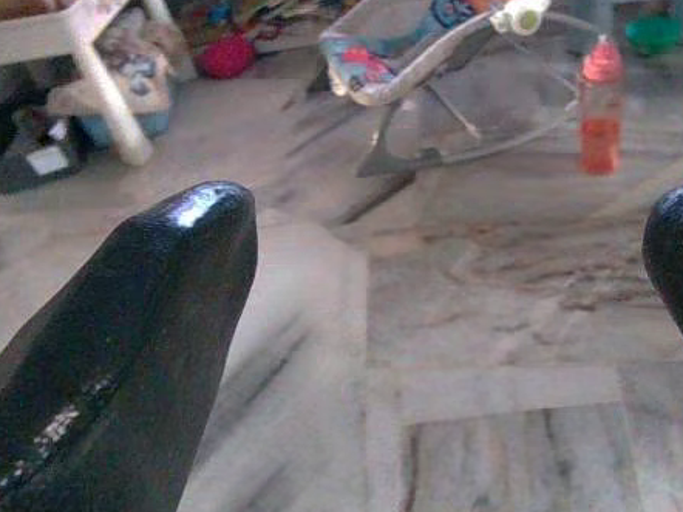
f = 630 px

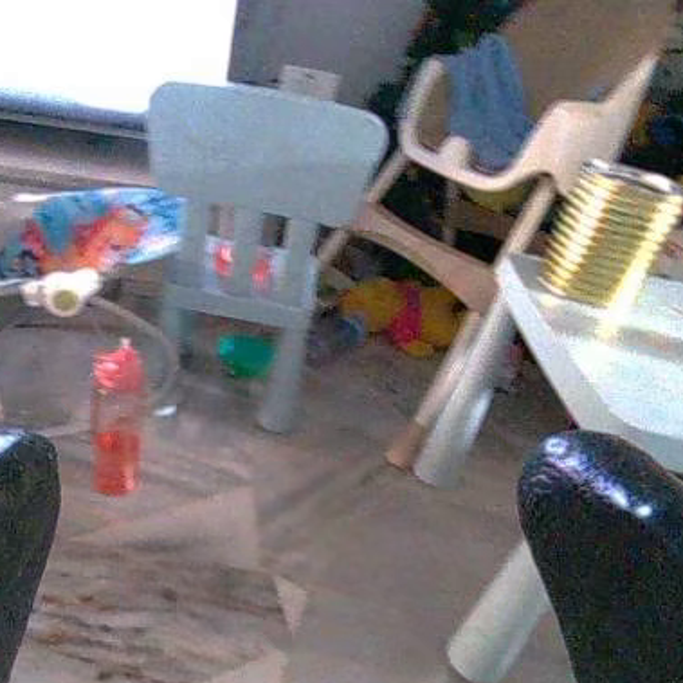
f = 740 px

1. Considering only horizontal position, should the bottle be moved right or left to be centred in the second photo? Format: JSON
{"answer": "right"}
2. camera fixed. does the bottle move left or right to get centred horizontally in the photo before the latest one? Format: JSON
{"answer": "left"}
